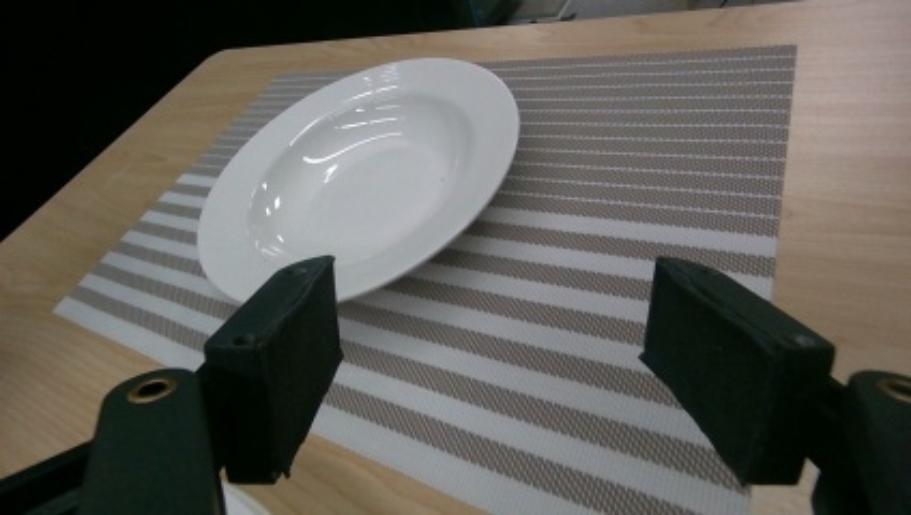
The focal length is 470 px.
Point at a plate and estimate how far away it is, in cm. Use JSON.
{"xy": [366, 177], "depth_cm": 32.0}
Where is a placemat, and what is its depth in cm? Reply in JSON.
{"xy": [497, 395], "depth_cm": 20.4}
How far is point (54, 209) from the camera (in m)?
0.462
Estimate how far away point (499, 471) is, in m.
0.186
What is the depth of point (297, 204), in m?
0.324
